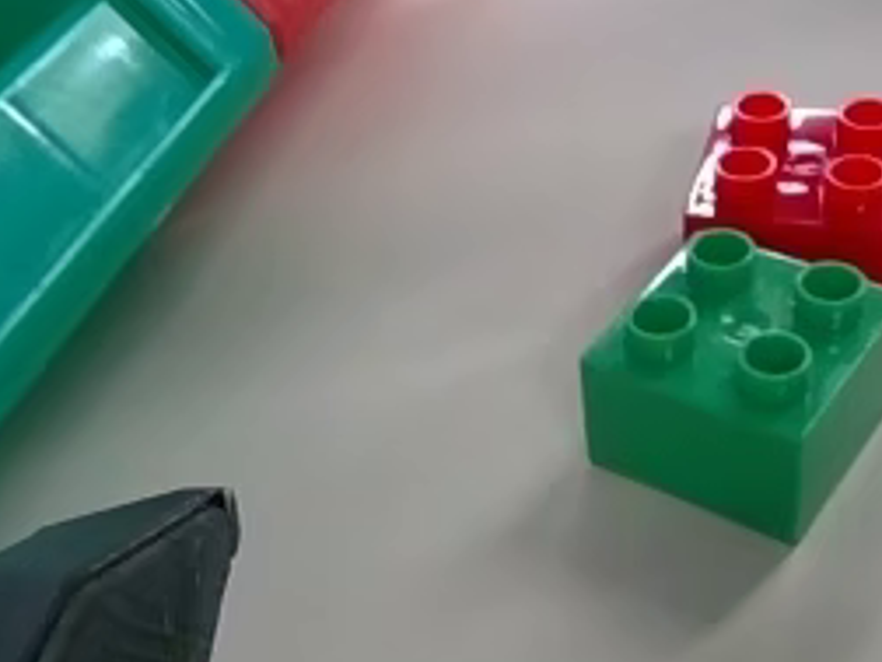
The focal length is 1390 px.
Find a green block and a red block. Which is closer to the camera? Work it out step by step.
Green block: at (740, 383), depth ≈ 17.2 cm
Red block: at (820, 183), depth ≈ 20.3 cm
Comparison: 17.2 < 20.3
Closer: green block
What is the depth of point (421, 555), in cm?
18.1
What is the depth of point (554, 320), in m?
0.210
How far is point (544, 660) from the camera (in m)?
0.168
